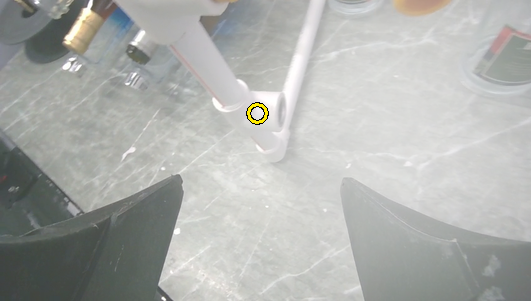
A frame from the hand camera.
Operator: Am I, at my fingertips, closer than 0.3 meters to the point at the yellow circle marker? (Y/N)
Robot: Y
